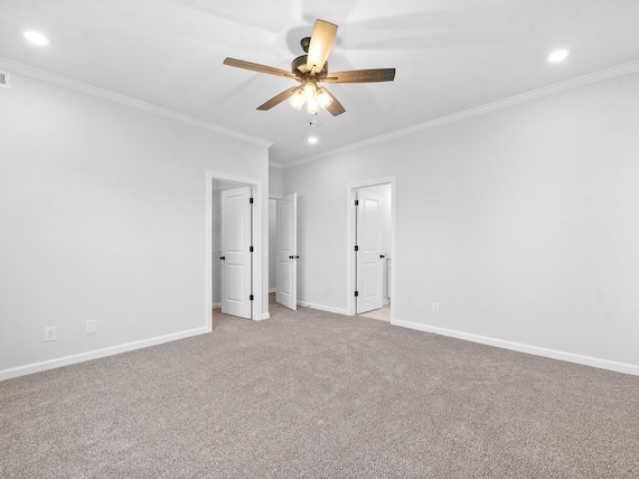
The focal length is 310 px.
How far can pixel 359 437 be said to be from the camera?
1.87 meters

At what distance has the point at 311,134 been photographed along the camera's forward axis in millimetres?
4477

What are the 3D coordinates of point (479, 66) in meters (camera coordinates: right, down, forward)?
(1.42, -1.53, 2.72)

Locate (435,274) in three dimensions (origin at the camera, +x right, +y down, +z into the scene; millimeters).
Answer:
(1498, 454, 3968)

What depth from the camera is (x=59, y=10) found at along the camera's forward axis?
213cm

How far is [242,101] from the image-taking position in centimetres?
342

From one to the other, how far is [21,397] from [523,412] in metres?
3.64

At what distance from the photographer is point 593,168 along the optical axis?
2.86m

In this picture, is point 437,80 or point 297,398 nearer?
point 297,398

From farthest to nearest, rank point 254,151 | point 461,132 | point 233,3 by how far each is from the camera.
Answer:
point 254,151, point 461,132, point 233,3

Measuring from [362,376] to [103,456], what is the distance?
1.83 meters

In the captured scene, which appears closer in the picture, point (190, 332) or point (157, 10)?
point (157, 10)

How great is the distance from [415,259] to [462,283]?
0.67m

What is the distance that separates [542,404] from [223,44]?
359 centimetres

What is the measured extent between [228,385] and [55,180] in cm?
249

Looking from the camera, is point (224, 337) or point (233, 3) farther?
point (224, 337)

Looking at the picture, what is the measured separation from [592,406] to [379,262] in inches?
137

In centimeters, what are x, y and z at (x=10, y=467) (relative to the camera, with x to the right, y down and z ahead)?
(-160, 118, 166)

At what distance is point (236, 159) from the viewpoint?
443cm

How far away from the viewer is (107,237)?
3271 mm

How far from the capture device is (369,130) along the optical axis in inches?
170

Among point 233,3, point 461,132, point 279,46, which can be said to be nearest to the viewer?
point 233,3

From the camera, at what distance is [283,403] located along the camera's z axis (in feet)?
7.46
